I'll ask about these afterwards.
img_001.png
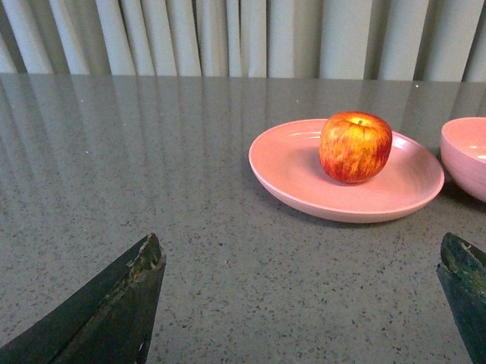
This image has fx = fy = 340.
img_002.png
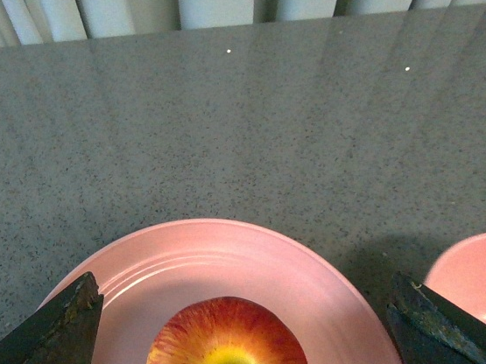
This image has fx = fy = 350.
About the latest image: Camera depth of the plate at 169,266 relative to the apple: farther.
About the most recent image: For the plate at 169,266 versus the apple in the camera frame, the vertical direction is up.
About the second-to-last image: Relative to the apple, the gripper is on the left.
